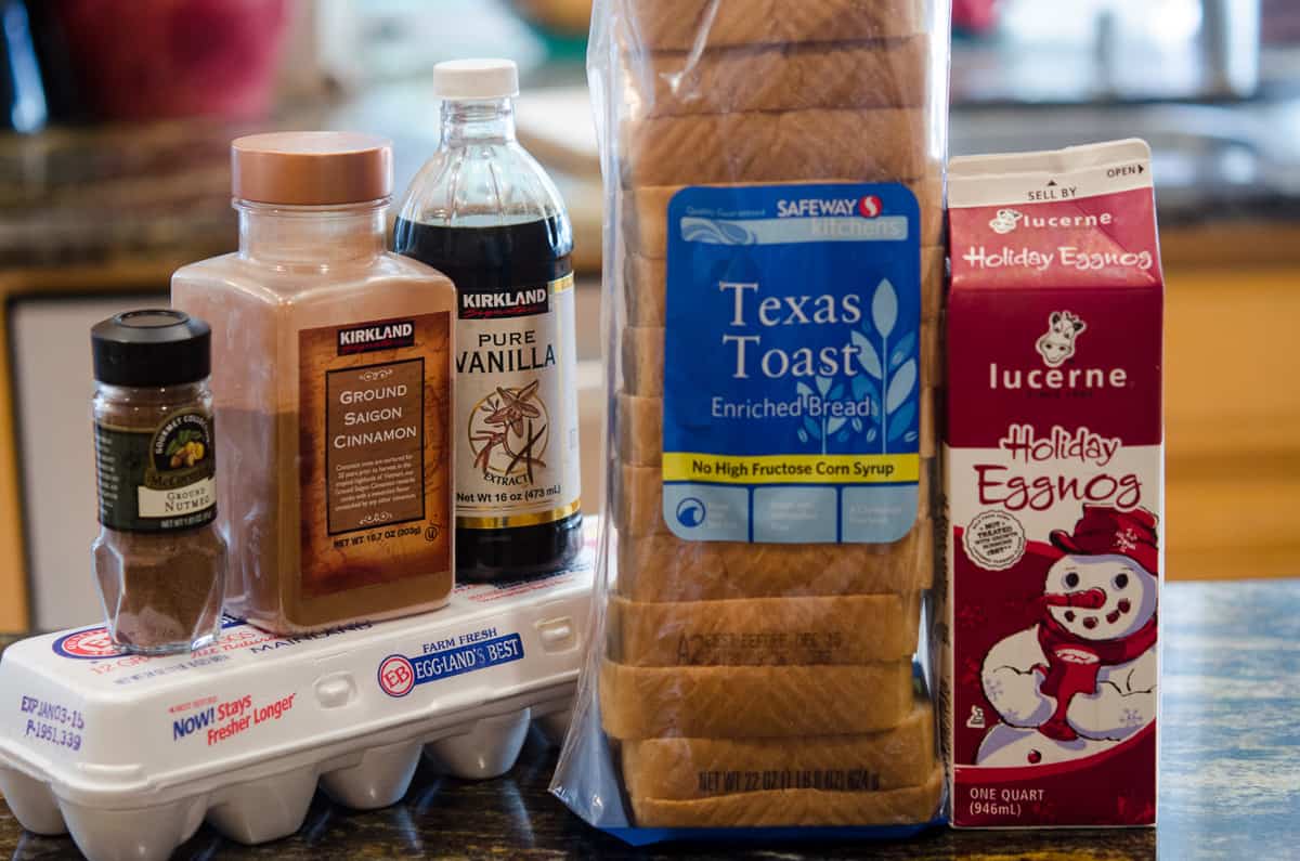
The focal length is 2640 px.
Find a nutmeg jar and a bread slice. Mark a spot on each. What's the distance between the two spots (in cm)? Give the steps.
Nutmeg jar: at (156, 481), depth ≈ 88.8 cm
Bread slice: at (657, 283), depth ≈ 90.8 cm
Offset in the image plane ≈ 18.2 cm
Depth offset = 90.8 - 88.8 = 2.0 cm
Total distance = sqrt(offset in the image plane^2 + depth offset^2) = sqrt(18.2^2 + 2.0^2) = 18.3 cm
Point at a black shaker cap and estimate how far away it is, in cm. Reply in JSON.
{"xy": [151, 349], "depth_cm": 87.9}
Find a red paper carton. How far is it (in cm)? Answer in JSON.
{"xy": [1053, 490], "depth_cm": 91.9}
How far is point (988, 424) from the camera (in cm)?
91.6
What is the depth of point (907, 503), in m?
0.918
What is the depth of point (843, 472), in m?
0.913
